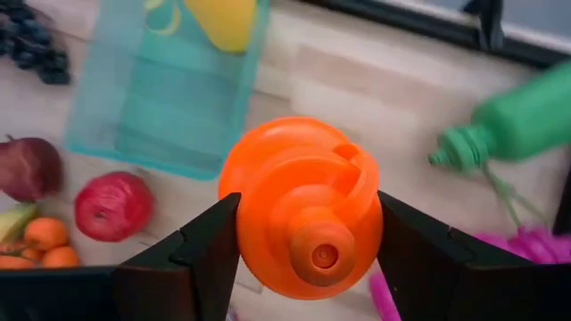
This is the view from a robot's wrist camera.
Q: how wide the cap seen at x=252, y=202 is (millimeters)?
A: 45 millimeters
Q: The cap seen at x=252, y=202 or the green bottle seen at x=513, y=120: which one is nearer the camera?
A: the cap
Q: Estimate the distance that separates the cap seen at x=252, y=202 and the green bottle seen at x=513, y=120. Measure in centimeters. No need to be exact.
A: 30 centimeters
